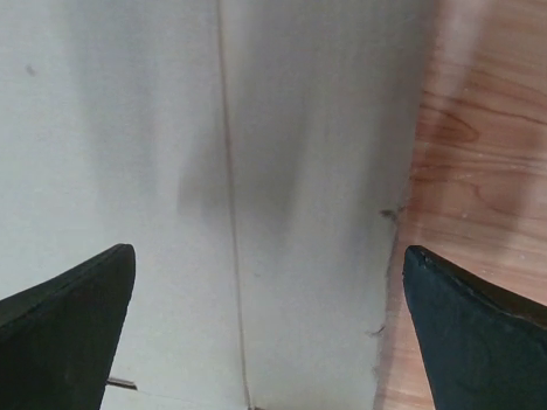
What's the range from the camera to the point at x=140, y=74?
Approx. 14.9 centimeters.

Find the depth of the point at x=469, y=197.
Approx. 14.7 centimeters.

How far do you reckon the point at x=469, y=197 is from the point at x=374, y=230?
Approx. 3.3 centimeters.

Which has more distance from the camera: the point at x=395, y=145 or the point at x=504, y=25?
The point at x=395, y=145.

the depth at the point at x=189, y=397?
Approx. 23.7 centimeters.

